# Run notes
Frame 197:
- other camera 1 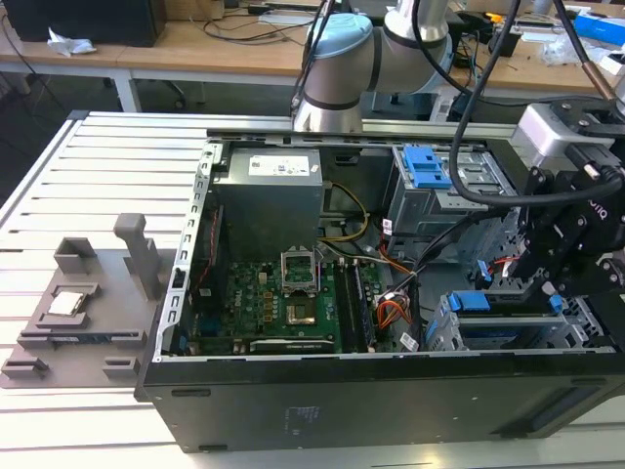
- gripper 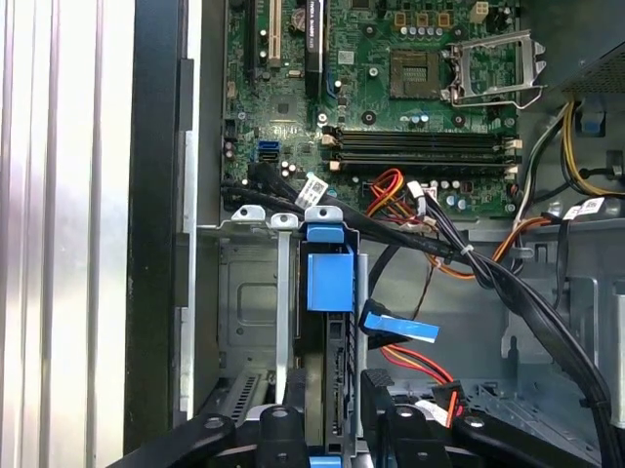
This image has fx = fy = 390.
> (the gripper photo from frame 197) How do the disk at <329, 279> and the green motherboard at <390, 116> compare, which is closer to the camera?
Should be the disk.
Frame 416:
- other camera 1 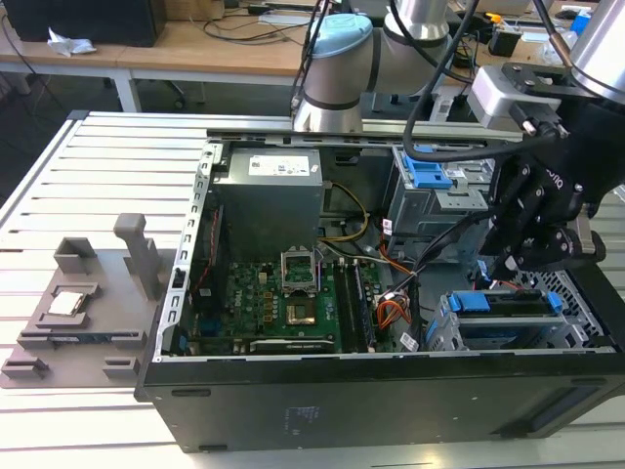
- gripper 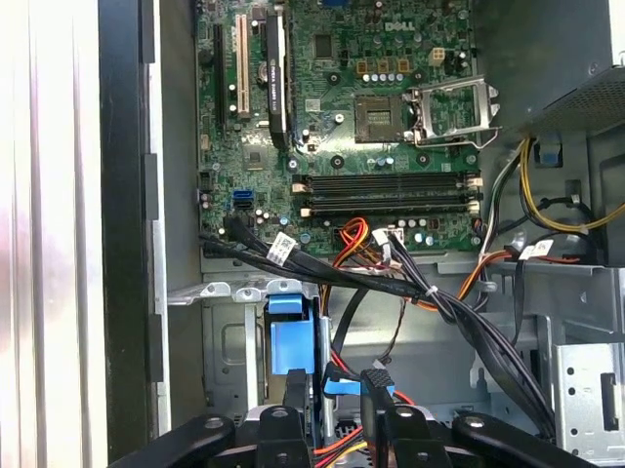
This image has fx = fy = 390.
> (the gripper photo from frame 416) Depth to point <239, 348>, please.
Approximately 13.5 in.
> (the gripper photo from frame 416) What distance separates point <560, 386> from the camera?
Approximately 7.5 in.
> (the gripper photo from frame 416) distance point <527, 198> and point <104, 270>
Close to 12.1 in.
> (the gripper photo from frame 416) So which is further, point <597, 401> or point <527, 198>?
Point <527, 198> sits farther back.
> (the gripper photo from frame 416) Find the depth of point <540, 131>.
Somewhere near 12.2 in.
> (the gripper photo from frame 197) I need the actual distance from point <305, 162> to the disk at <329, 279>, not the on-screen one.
About 6.4 in, straight-line.
